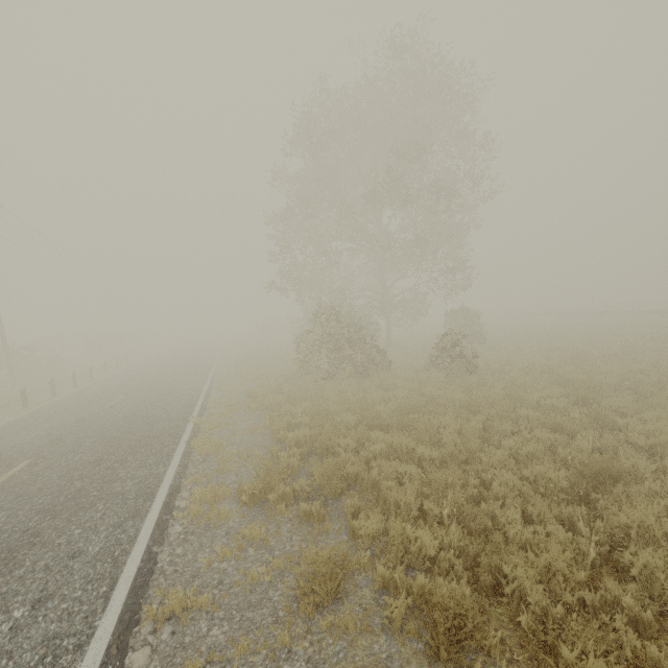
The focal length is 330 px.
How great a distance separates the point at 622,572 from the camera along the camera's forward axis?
4059 millimetres

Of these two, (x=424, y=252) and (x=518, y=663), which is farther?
(x=424, y=252)

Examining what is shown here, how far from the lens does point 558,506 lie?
16.9ft

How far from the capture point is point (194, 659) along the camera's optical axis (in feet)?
10.5

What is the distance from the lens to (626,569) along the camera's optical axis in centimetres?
403

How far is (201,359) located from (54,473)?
21.1 metres

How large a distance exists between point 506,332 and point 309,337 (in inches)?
747

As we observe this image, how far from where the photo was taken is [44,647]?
135 inches

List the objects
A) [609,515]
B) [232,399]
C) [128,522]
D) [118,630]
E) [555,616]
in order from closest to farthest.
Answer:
[555,616] → [118,630] → [609,515] → [128,522] → [232,399]

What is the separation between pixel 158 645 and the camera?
11.6ft

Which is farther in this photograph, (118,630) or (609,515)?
(609,515)

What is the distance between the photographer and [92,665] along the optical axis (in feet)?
10.6

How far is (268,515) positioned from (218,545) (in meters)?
0.91

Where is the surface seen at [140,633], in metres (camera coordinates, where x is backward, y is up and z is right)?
(-3.66, -3.28, -2.12)

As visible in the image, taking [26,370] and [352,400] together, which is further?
[26,370]

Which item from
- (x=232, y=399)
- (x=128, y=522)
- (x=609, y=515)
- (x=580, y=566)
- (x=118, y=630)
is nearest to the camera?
(x=118, y=630)

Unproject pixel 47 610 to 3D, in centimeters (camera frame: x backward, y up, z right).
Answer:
(-387, -320, -332)

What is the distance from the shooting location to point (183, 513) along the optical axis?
5.94 meters

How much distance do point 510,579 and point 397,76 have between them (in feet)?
85.7

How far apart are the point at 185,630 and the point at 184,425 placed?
7556mm
